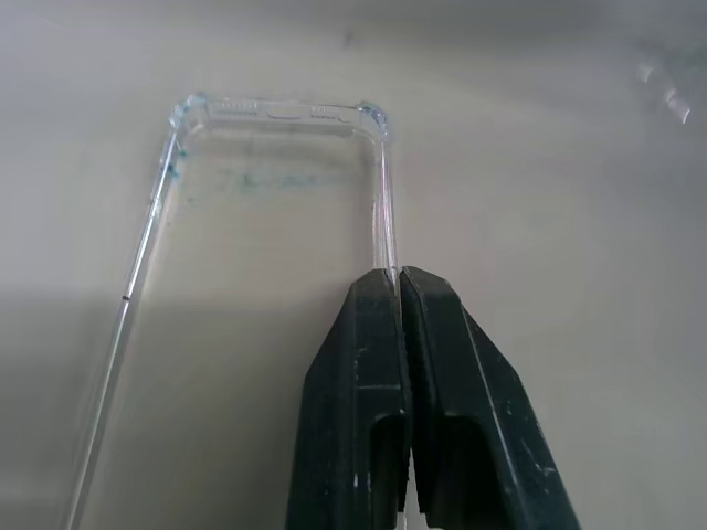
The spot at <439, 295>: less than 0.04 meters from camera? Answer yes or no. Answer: No.
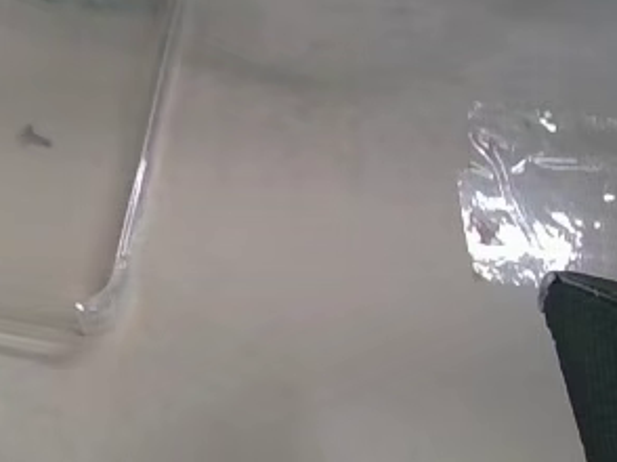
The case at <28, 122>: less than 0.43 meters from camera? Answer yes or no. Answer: Yes.
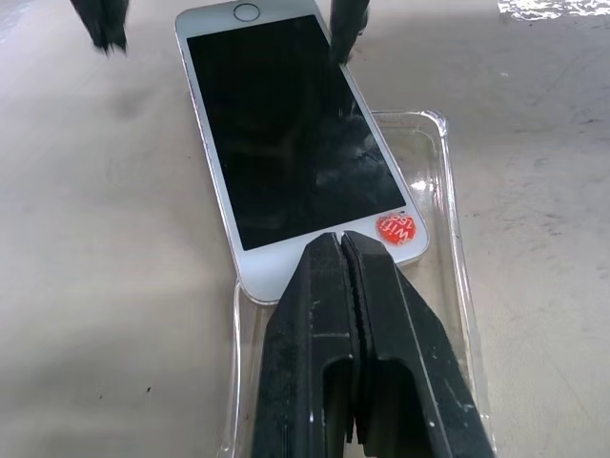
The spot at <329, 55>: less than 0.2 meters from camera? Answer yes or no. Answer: Yes.
